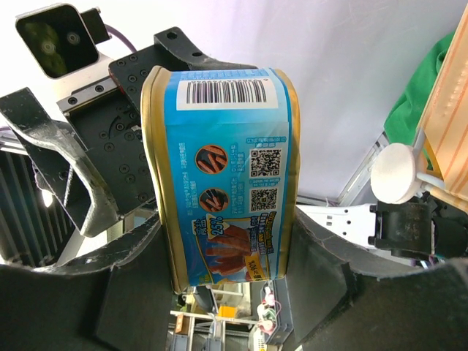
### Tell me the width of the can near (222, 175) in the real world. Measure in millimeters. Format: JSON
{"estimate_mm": 51}

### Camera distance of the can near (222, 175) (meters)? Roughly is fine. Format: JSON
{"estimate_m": 0.10}

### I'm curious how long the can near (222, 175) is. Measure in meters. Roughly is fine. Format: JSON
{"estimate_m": 0.09}

